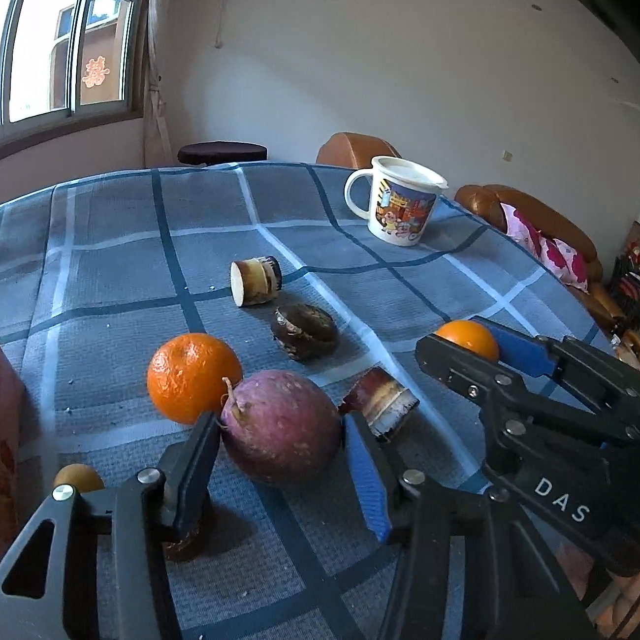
Hit the brown round fruit at (80, 476) from its left side, as seen in the image: would it move toward the picture's middle?
yes
To tow the orange at (186, 372) toward the nearer side edge of the picture, do you pull it right?
no
Which of the two gets the larger horizontal pixel coordinate, the brown round fruit at (80, 476) or the orange at (186, 372)?
the orange
